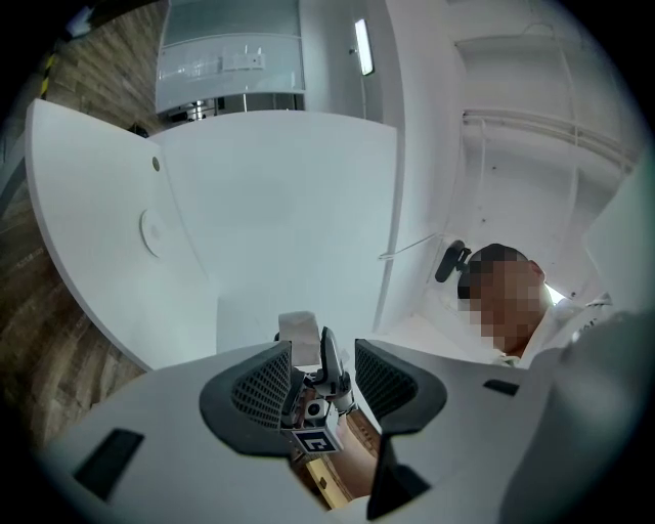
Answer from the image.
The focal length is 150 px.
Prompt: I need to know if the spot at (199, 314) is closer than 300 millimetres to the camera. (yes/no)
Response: no

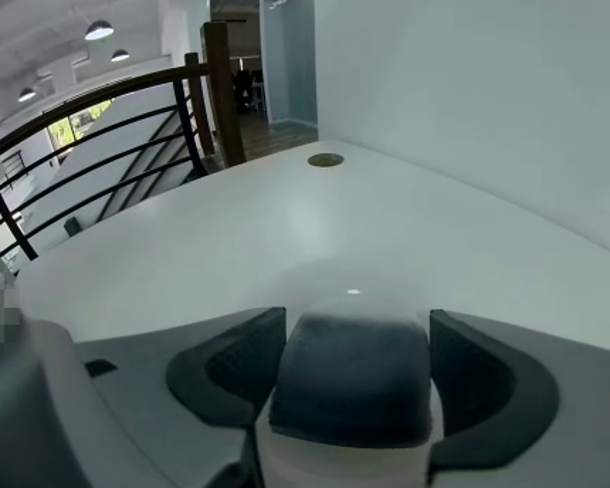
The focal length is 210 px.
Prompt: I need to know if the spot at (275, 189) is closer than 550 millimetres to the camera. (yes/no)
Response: yes

